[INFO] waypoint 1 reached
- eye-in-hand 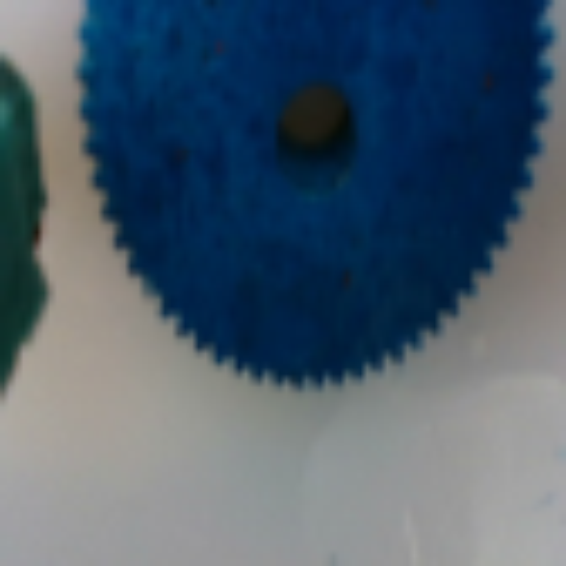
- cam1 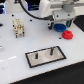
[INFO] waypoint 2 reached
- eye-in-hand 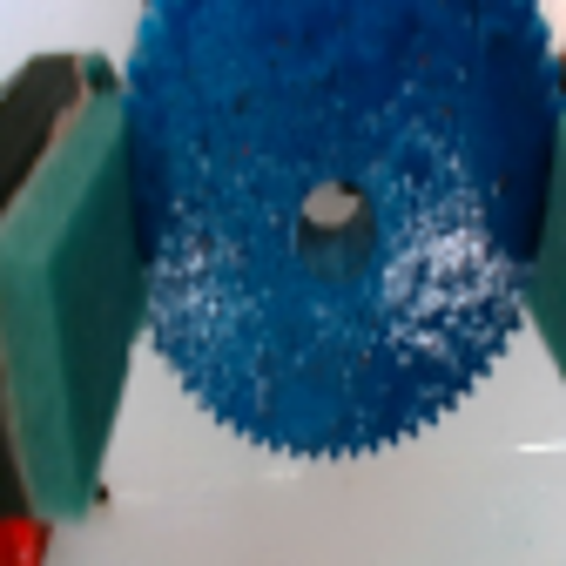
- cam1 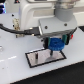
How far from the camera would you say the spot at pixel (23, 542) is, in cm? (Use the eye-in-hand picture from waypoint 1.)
The spot at pixel (23, 542) has a depth from the camera of 30.8cm.
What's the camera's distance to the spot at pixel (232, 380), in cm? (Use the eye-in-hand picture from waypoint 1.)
From where the picture was taken, the spot at pixel (232, 380) is about 25.8cm away.
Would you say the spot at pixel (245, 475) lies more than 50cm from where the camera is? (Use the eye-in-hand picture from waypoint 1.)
Nope.
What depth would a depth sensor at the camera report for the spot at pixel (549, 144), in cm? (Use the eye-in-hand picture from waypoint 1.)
From the look of it, the spot at pixel (549, 144) is 21.8cm from the camera.
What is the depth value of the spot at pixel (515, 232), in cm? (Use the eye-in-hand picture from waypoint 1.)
The spot at pixel (515, 232) has a depth from the camera of 23.0cm.
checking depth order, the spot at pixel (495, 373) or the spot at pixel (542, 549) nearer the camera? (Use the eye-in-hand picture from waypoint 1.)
Between the spot at pixel (495, 373) and the spot at pixel (542, 549), the one closer to the camera is the spot at pixel (495, 373).
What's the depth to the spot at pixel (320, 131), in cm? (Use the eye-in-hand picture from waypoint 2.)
Relative to the camera, the spot at pixel (320, 131) sits at a depth of 8.9cm.
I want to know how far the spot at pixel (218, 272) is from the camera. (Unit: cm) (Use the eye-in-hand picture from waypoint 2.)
The camera is separated from the spot at pixel (218, 272) by 10.3cm.
